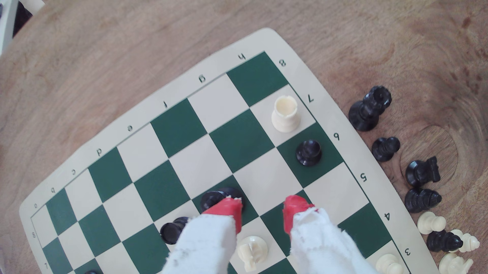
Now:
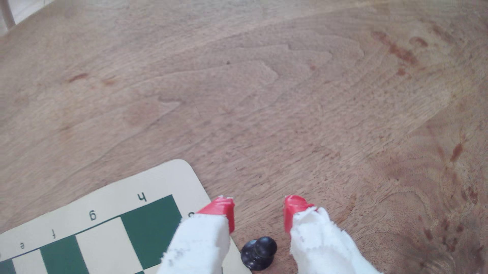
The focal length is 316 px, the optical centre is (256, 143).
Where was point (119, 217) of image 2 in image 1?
[226, 74]
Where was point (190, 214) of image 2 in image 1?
[280, 61]
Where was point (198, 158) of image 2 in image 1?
[279, 26]
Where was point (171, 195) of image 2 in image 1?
[264, 52]
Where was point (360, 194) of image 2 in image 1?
[397, 43]
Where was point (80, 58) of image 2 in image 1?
out of view
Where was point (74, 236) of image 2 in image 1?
[187, 99]
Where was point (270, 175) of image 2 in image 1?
[332, 32]
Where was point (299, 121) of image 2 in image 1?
out of view
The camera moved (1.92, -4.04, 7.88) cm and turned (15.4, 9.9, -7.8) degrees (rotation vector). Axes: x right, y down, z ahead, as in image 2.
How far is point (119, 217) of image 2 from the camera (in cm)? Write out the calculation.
Match in image 1: (226, 74)
Lens distortion: too large to triangulate
Depth: about 17.2 cm
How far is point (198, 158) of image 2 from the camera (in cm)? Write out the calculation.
Match in image 1: (279, 26)
Lens distortion: too large to triangulate
Depth: about 20.0 cm
